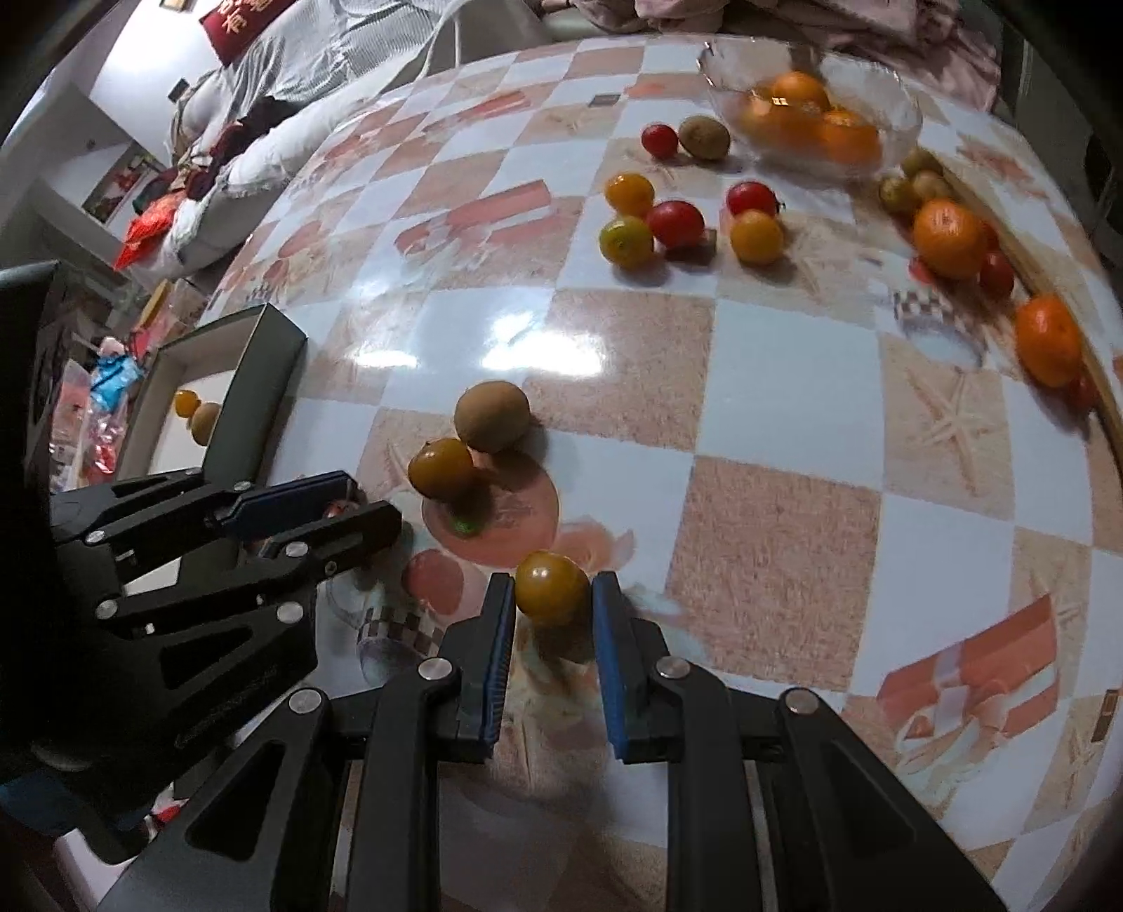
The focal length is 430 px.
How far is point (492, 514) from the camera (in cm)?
14.6
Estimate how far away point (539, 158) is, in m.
0.203
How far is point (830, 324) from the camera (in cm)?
12.8
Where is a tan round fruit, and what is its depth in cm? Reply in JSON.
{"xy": [493, 413], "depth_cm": 13.5}
